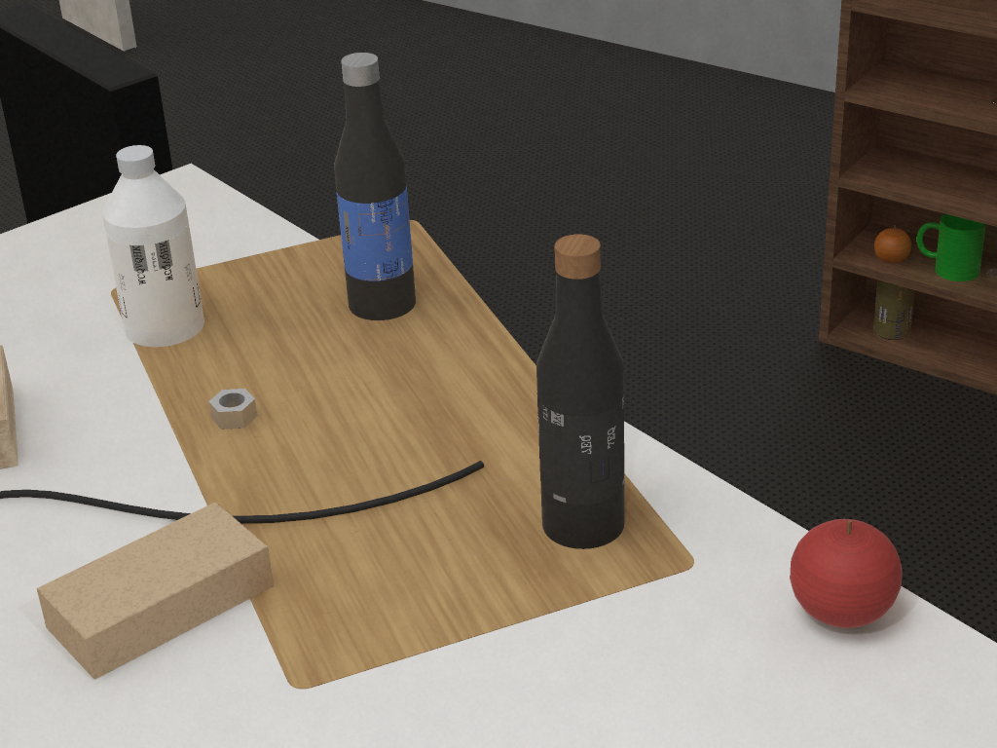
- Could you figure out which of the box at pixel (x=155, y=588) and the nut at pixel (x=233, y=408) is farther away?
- The nut.
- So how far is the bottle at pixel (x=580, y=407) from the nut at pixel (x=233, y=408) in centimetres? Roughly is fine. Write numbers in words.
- Thirty-four centimetres.
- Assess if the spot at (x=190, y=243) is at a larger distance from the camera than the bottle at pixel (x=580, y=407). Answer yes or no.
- Yes.
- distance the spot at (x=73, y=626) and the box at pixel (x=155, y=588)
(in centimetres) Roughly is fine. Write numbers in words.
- Six centimetres.
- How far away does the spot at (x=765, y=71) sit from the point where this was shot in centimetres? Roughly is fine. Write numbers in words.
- Four hundred twelve centimetres.
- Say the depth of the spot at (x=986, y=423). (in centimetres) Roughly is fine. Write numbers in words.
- Two hundred ninety-one centimetres.
